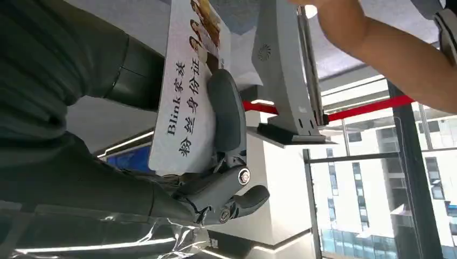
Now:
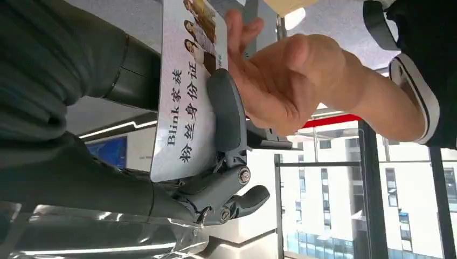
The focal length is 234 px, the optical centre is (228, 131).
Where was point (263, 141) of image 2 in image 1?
[294, 136]
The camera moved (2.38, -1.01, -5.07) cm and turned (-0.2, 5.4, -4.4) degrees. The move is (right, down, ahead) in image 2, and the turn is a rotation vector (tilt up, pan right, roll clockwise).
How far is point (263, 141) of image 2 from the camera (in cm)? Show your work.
Same point in image 1: (294, 136)
Lens distortion: small
Without the rotation = (294, 136) rotated by (0.2, -5.4, 4.4) degrees = (270, 139)
Disparity in x = 270 − 263 = 7 px, too small to triangulate
Estimated depth ≈ 115.8 cm
